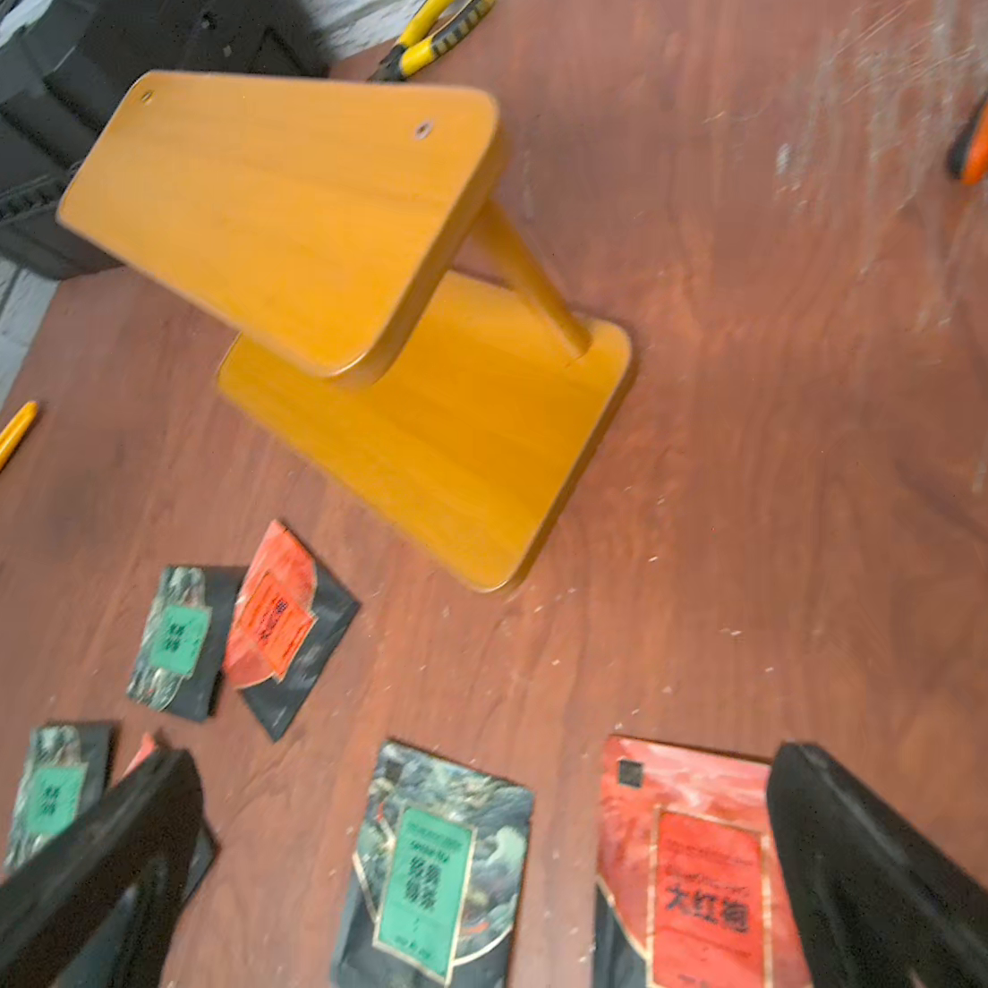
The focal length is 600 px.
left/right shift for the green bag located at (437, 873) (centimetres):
left 2.1
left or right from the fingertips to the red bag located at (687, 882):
right
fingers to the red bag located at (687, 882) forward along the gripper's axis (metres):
0.062
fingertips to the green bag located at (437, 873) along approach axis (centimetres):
8.8
